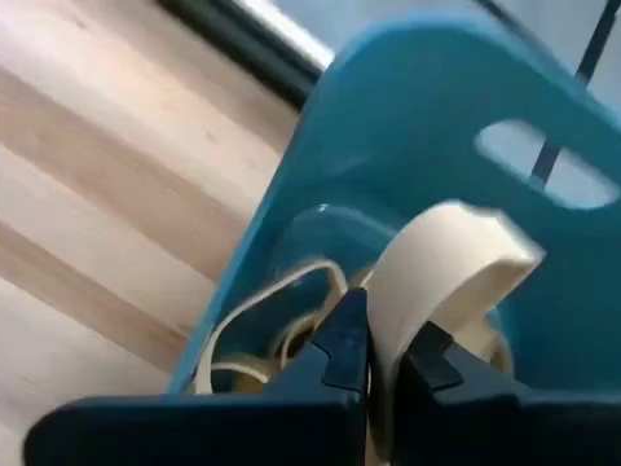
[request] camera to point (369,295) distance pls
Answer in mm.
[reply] 94 millimeters
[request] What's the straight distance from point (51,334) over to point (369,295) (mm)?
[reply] 145 millimeters
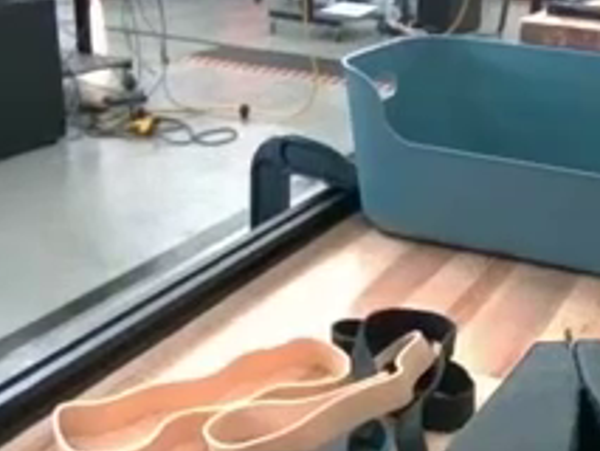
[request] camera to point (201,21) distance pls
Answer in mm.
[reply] 5998 millimeters
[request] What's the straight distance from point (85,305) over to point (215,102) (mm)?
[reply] 2286 millimeters
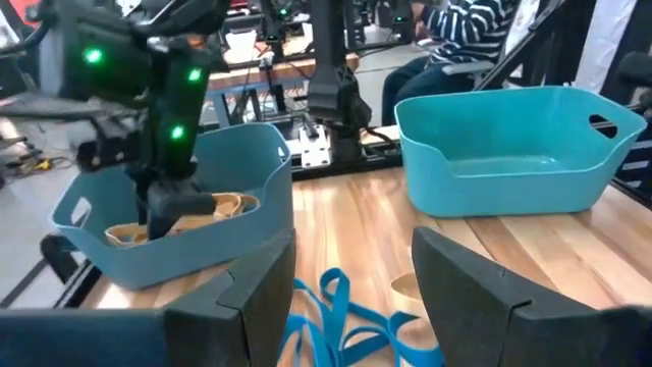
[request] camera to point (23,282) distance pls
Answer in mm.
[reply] 1772 millimeters
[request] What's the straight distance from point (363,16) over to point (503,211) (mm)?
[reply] 2174 millimeters
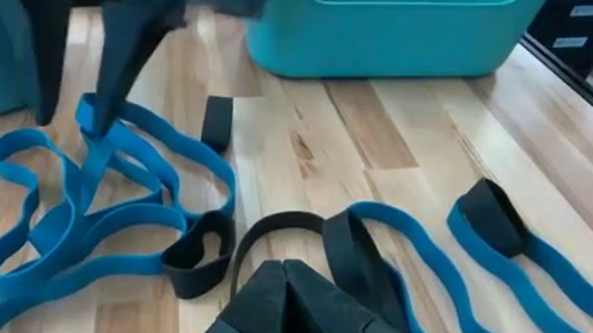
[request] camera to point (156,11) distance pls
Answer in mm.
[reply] 214 millimeters
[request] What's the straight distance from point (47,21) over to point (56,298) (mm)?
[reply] 148 millimeters
